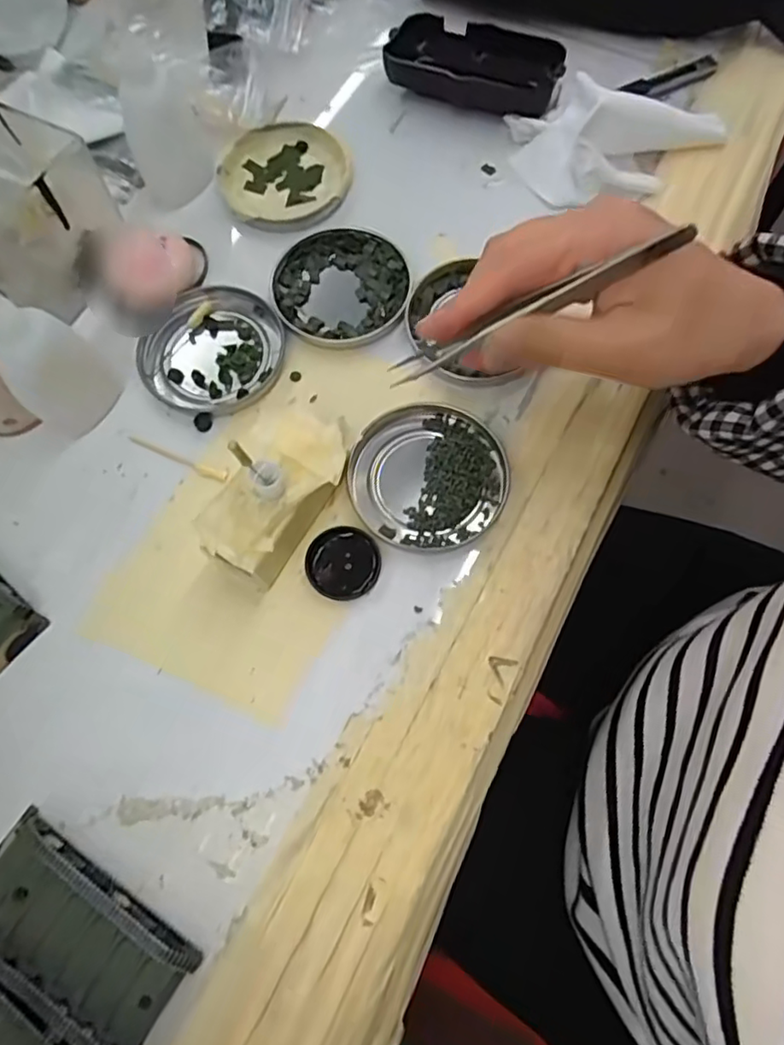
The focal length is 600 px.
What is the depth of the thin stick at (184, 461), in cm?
31.3
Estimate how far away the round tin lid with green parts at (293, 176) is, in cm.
37.1
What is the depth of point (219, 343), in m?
0.331
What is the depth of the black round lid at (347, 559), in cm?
29.2
